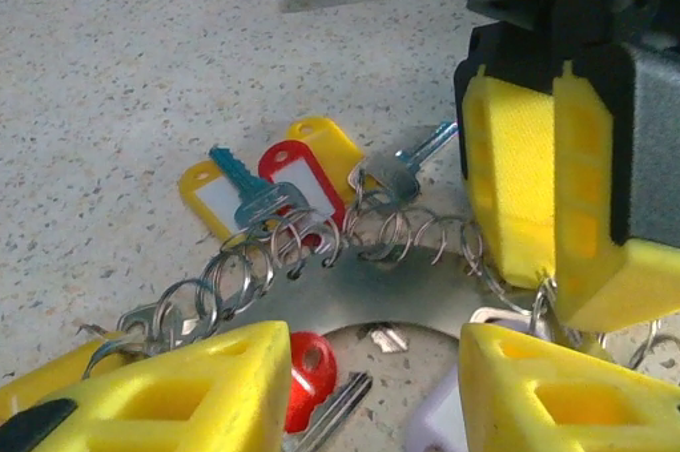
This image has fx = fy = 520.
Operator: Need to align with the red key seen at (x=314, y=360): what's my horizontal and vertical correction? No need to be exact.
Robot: left 16 millimeters, down 44 millimeters
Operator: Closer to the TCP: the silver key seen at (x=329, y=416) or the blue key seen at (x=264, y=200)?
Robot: the silver key
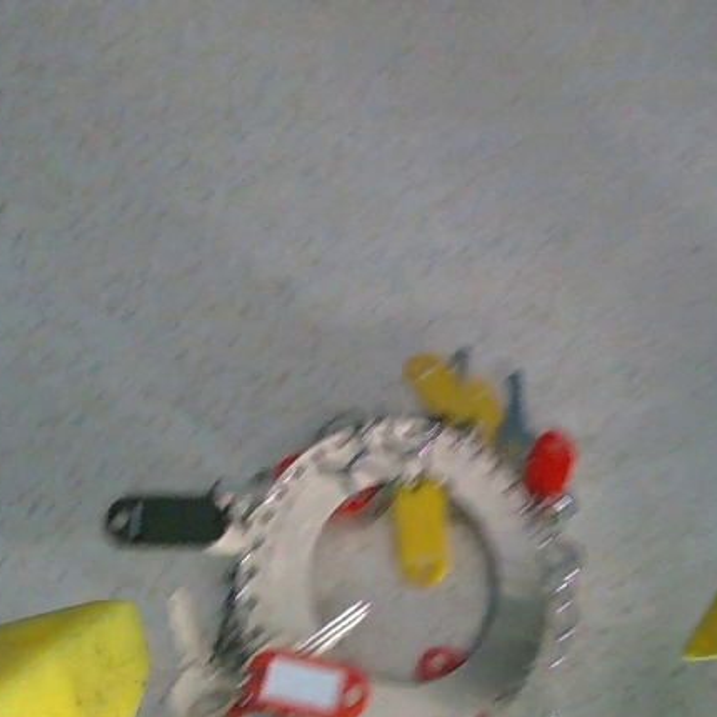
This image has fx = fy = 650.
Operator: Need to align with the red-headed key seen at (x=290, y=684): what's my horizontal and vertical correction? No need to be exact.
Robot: left 66 millimeters, down 137 millimeters
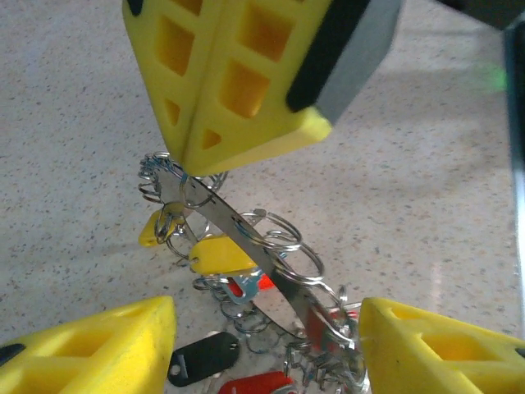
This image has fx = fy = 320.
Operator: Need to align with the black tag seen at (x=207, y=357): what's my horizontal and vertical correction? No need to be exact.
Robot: left 38 millimeters, down 110 millimeters
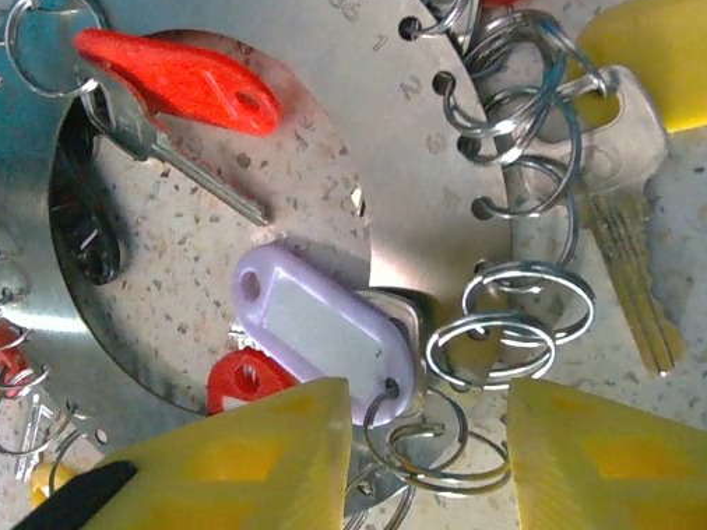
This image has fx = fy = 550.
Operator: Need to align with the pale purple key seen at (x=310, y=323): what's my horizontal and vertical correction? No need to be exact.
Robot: left 23 millimeters, up 2 millimeters
